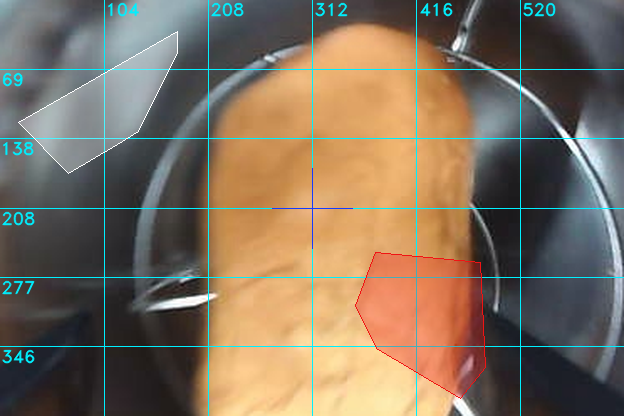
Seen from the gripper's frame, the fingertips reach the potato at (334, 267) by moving 9 millimeters right, 5 millimeters up and 12 millimeters forward.
